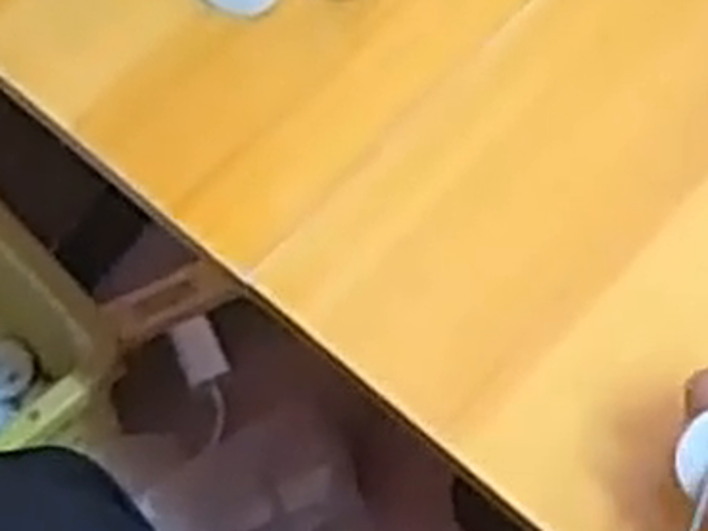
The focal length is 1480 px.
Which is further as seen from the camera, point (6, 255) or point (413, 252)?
point (6, 255)

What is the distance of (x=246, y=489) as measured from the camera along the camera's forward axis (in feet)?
2.76

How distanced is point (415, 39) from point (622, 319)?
119 mm

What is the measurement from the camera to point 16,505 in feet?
1.58

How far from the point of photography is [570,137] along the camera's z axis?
0.47m

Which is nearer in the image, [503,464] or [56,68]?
[503,464]

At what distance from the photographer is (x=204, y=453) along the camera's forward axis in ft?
2.78

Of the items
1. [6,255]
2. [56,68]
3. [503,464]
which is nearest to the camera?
[503,464]

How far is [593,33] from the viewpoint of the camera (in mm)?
489

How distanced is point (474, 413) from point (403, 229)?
0.214ft

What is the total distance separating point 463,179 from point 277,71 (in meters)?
0.07

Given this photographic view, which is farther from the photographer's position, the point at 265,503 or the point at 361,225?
the point at 265,503

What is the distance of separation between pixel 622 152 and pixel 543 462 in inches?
4.26

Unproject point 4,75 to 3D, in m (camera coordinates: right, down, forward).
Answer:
(-0.112, -0.061, 0.484)

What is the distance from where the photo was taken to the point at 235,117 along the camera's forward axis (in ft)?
1.57

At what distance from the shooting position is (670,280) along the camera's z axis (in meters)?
0.45

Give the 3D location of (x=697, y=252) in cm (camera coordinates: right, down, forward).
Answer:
(10.7, -0.4, 45.3)

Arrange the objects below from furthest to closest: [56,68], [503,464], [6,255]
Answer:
[6,255] > [56,68] > [503,464]

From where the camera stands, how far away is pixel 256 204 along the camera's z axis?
1.522ft

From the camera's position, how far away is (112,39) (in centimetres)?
49.3

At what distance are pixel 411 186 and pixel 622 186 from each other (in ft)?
0.22

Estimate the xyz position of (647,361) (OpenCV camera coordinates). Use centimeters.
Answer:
(8.8, 2.9, 44.1)
